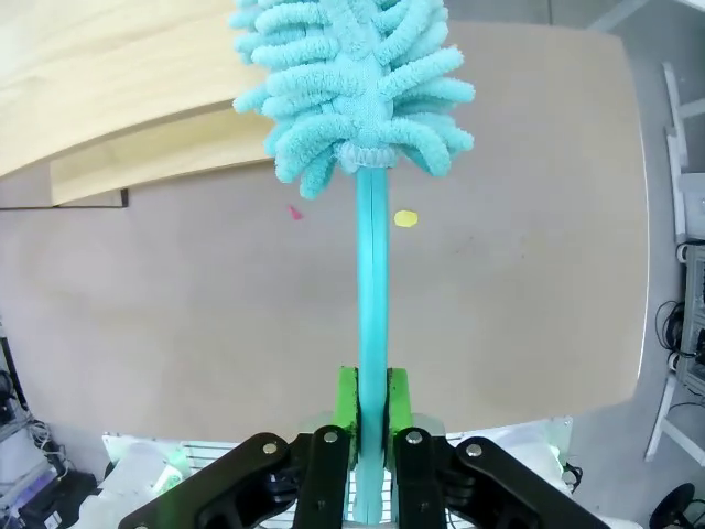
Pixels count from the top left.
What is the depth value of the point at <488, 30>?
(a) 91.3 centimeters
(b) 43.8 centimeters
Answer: (b)
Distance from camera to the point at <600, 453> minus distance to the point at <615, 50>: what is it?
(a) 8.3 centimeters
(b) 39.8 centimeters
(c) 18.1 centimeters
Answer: (c)
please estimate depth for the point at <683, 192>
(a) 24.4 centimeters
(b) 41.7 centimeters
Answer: (b)
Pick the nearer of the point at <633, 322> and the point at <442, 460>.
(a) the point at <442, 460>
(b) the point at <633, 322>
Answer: (a)
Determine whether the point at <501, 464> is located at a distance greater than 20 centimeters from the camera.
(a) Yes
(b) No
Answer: (b)
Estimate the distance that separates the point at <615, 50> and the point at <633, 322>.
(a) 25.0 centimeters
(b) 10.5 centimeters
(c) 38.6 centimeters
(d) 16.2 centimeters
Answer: (c)
